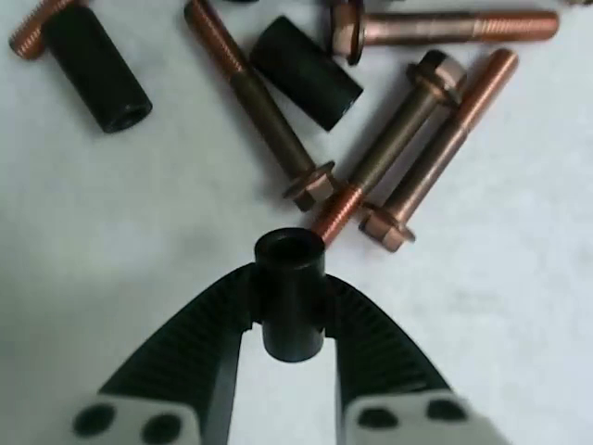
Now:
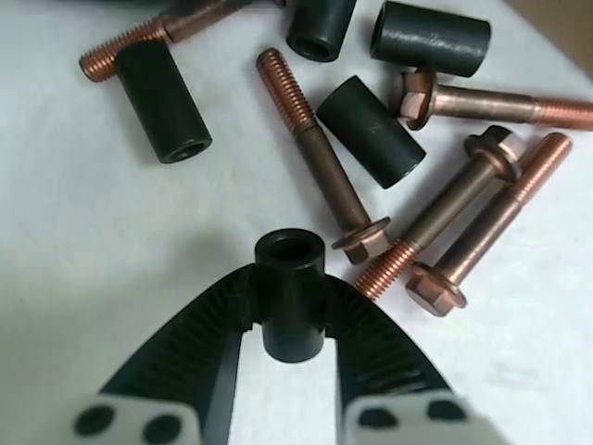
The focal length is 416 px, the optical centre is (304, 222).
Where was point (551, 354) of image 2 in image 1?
[510, 277]
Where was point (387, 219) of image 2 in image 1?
[331, 163]
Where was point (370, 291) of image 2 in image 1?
[324, 236]
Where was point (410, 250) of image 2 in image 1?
[358, 191]
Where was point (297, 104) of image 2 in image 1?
[230, 53]
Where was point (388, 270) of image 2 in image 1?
[340, 213]
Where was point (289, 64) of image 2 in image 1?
[218, 12]
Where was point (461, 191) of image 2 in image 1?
[402, 125]
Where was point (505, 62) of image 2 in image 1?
out of view
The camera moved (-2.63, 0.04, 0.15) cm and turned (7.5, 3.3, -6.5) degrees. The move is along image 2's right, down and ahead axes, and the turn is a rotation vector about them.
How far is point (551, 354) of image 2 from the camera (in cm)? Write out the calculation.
In image 1: (510, 277)
Lens distortion: small
Without the rotation = (510, 277) rotated by (-7.5, -3.3, 6.5) degrees = (476, 353)
Shift in x = 476 - 551 = -75 px
Pixels from centre = 476 - 304 = 172 px
Depth = (focal length * move right - pixels from centre * move ahead) / shift = (416 * (-2.63) - 172 * 0.15) / (-75) = (-1094.08 - 25.8) / (-75) = -1119.88 / (-75) = 14.9 cm
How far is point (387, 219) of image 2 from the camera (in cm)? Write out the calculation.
In image 1: (331, 163)
Lens distortion: small
Without the rotation = (331, 163) rotated by (-7.5, -3.3, 6.5) degrees = (310, 220)
Shift in x = 310 - 387 = -77 px
Pixels from centre = 310 - 304 = 6 px
Depth = (focal length * move right - pixels from centre * move ahead) / shift = (416 * (-2.63) - 6 * 0.15) / (-77) = (-1094.08 - 0.9) / (-77) = -1094.98 / (-77) = 14.2 cm
